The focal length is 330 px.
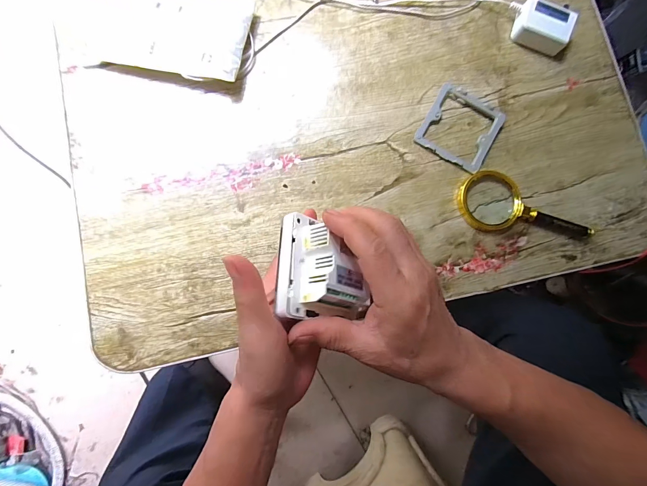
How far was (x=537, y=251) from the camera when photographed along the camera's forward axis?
38.1 centimetres

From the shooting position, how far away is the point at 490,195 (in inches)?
14.91

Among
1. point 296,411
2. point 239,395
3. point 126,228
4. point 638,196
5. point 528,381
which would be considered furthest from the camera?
point 296,411

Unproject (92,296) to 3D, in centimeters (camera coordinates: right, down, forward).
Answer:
(-24.1, 5.6, 33.6)

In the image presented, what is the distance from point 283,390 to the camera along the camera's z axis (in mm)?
241

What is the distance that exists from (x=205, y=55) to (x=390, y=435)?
2.626 ft

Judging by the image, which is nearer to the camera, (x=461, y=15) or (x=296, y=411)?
(x=461, y=15)

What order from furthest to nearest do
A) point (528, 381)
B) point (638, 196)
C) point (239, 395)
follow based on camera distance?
point (638, 196) > point (528, 381) > point (239, 395)

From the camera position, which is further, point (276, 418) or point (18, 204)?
point (18, 204)

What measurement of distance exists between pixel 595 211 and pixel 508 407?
0.922 ft

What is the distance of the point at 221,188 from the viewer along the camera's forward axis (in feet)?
1.18

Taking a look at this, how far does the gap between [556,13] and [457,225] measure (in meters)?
0.29

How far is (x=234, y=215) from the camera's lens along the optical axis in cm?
35.7

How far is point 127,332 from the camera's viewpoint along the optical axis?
33.4cm

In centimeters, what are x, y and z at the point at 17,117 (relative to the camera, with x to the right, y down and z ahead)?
(-79.3, -32.3, 83.5)

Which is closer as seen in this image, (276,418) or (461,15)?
(276,418)

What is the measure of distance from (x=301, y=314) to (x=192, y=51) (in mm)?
318

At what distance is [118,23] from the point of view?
14.62 inches

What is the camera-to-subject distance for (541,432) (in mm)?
261

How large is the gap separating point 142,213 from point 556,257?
1.538ft

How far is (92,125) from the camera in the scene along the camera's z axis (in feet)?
1.18

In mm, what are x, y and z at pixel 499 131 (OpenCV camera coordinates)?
(210, -133, 392)

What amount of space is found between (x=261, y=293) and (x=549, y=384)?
255mm
